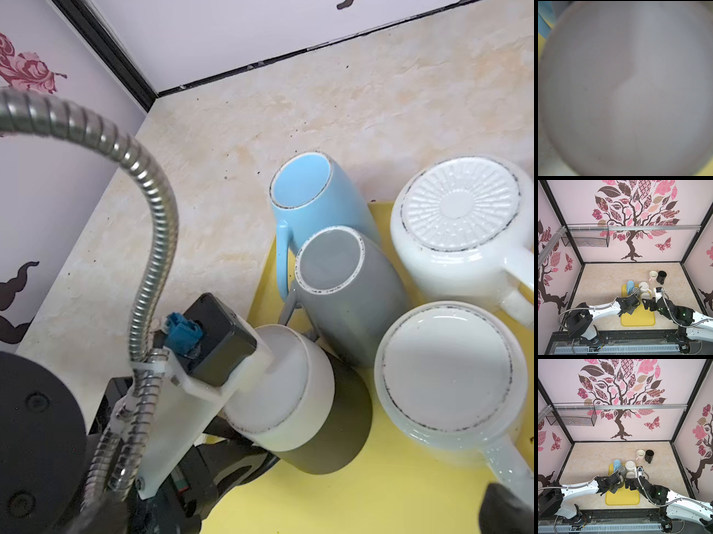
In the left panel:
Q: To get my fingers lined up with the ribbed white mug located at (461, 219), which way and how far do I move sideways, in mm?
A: Roughly 108 millimeters right for the ribbed white mug located at (461, 219).
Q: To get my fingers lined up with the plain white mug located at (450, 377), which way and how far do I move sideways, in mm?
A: Roughly 87 millimeters right for the plain white mug located at (450, 377).
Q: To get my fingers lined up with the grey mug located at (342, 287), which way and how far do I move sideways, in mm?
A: Roughly 30 millimeters right for the grey mug located at (342, 287).
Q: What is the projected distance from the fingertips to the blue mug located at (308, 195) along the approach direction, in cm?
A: Around 23.3 centimeters to go.
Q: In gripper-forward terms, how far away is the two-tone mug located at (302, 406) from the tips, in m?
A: 0.105 meters more.
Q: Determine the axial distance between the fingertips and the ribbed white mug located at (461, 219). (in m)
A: Around 0.172 meters forward.
